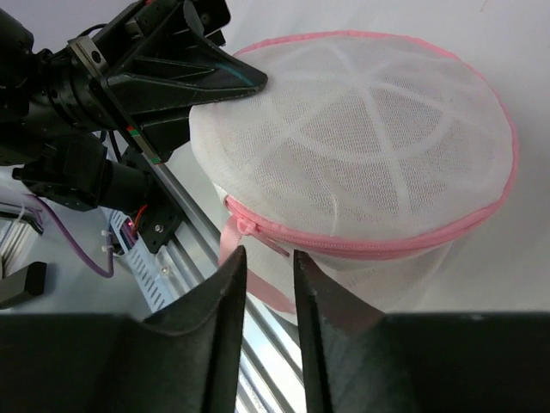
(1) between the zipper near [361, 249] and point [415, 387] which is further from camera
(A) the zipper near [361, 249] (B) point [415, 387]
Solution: A
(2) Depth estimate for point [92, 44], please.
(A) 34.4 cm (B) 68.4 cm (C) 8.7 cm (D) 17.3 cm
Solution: D
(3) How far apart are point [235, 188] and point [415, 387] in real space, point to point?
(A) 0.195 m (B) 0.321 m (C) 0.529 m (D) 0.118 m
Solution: D
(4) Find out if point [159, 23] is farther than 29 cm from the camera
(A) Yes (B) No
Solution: B
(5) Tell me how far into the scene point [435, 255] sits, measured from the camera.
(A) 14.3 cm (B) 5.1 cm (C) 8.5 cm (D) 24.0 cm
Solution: D
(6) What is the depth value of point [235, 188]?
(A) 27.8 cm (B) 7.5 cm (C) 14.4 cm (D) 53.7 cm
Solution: C
